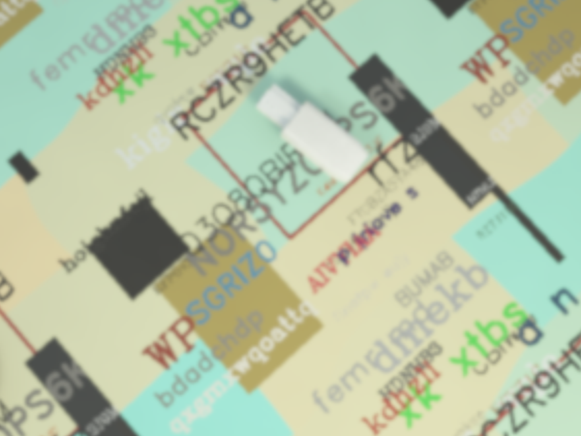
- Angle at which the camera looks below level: 87 degrees
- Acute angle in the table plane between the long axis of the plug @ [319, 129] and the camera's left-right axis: 39 degrees
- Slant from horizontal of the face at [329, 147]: 1 degree
